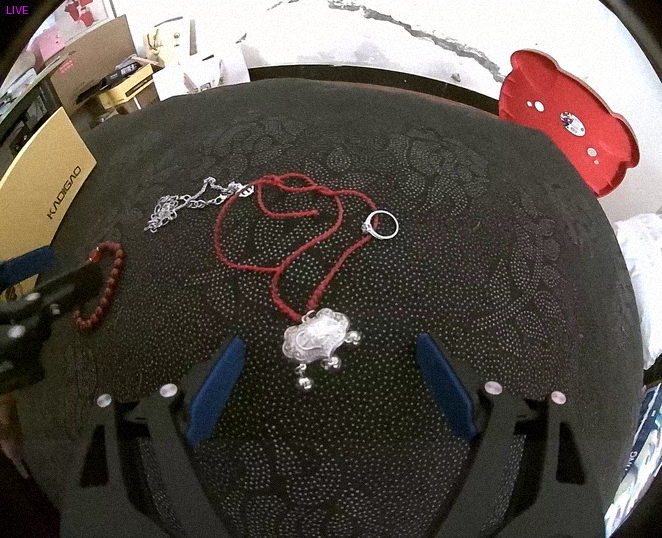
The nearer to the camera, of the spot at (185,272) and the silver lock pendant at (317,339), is the silver lock pendant at (317,339).
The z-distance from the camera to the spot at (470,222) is 151 mm.
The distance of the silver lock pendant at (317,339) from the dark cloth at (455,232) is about 108 mm.
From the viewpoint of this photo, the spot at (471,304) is 126 mm away.
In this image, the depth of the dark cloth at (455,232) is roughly 147 mm.
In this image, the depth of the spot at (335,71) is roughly 1071 mm.
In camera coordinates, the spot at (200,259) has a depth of 139 mm.
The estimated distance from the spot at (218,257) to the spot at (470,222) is 162 mm.
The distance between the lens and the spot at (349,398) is 107 mm.
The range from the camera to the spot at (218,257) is 139 mm.
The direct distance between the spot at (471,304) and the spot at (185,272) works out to 168 mm.
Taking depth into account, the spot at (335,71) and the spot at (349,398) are 1500 mm apart.
